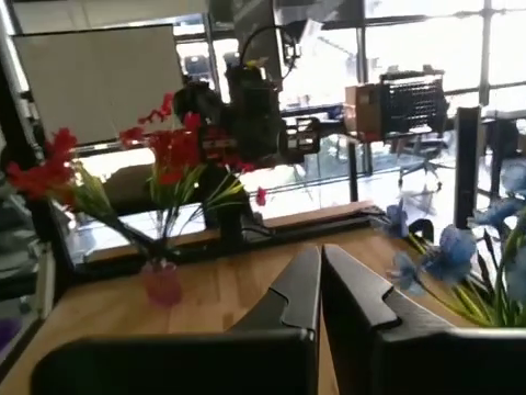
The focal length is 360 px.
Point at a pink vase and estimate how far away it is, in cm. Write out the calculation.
Location: (160, 278)
Opposite edges: (145, 288), (178, 280)
Span in pixels = √((178 − 145)² + (288 − 280)²) = 34 px
Physical span ≈ 5.9 cm
Distance from the camera = focal length × physical span / span in pixels = 360 × 5.9 / 34 = 62.5 cm
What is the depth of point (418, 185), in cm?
376.9
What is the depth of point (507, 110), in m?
2.675
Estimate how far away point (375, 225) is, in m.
0.881
